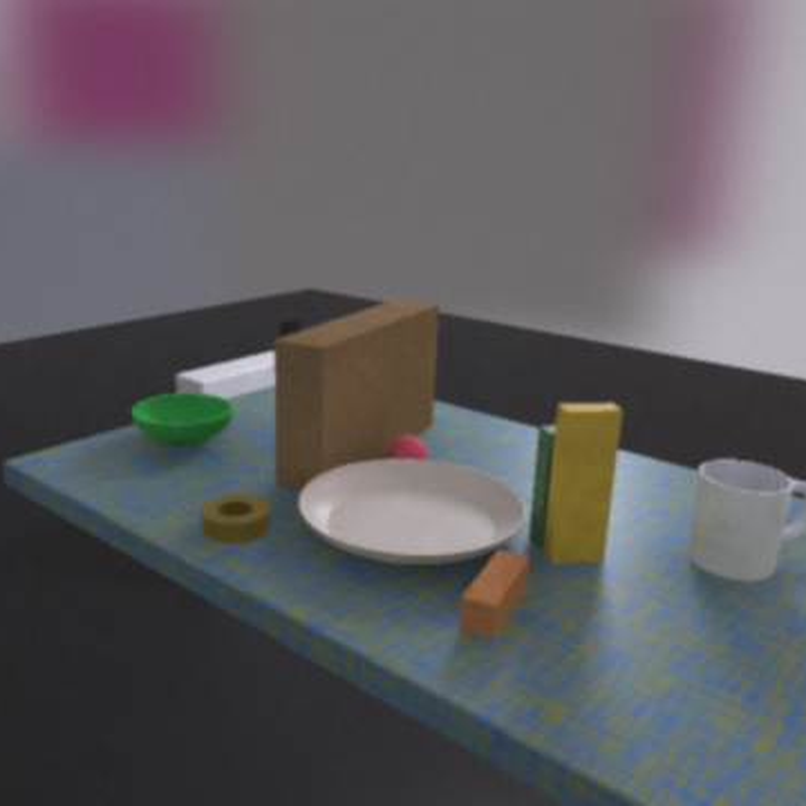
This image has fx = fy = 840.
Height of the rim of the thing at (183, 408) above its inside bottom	30 mm
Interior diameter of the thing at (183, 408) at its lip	108 mm
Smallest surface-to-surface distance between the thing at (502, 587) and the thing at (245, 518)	208 mm
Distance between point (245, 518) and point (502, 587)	243 mm
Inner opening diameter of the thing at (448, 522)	203 mm
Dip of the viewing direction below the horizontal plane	18 degrees
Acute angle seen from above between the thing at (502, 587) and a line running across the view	65 degrees
